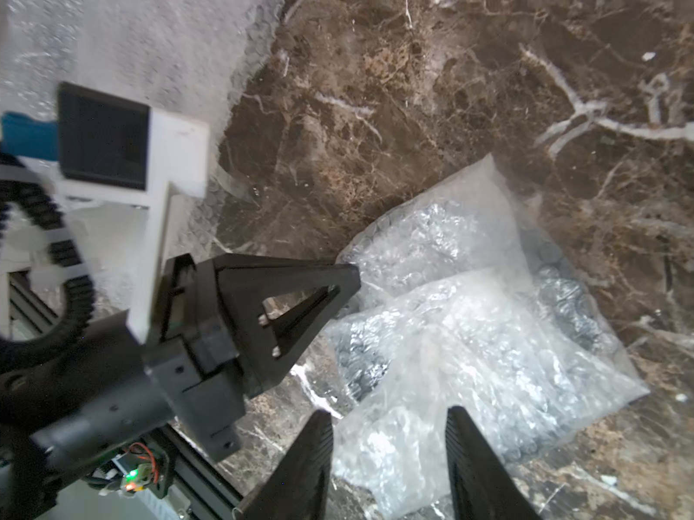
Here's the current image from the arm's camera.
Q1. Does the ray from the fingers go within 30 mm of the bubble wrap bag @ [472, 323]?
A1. no

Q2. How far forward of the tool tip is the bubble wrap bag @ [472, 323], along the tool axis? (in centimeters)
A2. Roughly 6.7 cm ahead of the tips.

